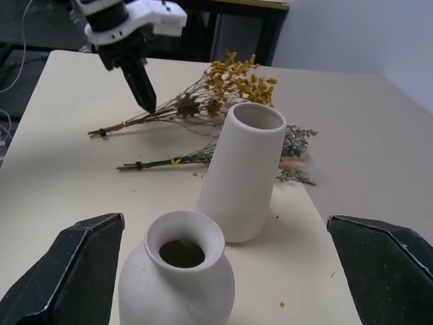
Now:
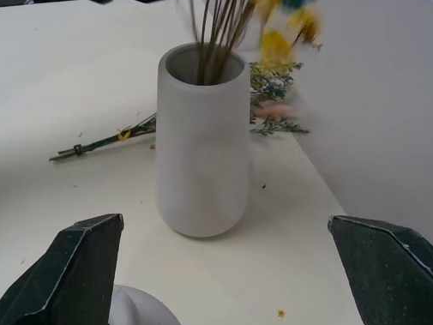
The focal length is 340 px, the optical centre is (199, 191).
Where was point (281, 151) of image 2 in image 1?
[293, 194]
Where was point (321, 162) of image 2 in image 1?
[323, 208]
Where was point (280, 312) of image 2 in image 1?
[281, 303]
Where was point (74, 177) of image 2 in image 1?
[133, 184]
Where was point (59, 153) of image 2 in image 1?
[124, 165]
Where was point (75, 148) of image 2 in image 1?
[136, 163]
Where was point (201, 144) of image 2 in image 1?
[244, 168]
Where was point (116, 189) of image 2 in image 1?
[164, 199]
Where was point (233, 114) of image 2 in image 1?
[270, 151]
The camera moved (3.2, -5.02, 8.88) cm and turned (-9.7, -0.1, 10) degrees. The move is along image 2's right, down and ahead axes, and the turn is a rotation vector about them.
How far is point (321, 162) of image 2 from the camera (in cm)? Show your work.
Match in image 1: (323, 208)
Lens distortion: small
Corrected for the turn = (323, 208) rotated by (9.7, 0.1, -10) degrees = (321, 128)
Disparity in y = 128 - 162 = -34 px
Pixels from centre = 128 - 191 = -63 px
Depth = (focal length × move down - pixels from centre × move ahead) / disparity = (340 × (-5.02) - (-63) × 8.88) / (-34) = (-1706.8 - (-559.44)) / (-34) = -1147.36 / (-34) = 33.7 cm
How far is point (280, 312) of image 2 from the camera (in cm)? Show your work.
Match in image 1: (281, 303)
Lens distortion: small
Corrected for the turn = (281, 303) rotated by (9.7, 0.1, -10) degrees = (291, 227)
Disparity in y = 227 - 312 = -85 px
Pixels from centre = 227 - 191 = 36 px
Depth = (focal length × move down - pixels from centre × move ahead) / disparity = (340 × (-5.02) - 36 × 8.88) / (-85) = (-1706.8 - 319.68) / (-85) = -2026.48 / (-85) = 23.8 cm
